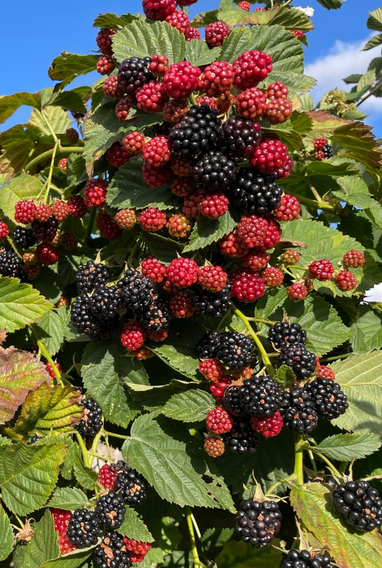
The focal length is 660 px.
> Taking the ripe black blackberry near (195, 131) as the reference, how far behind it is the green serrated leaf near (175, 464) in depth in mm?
It's 58 mm farther away.
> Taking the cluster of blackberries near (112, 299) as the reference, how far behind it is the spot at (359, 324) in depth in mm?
It's 81 mm farther away.
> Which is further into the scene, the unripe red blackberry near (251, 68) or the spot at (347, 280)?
The spot at (347, 280) is further away.
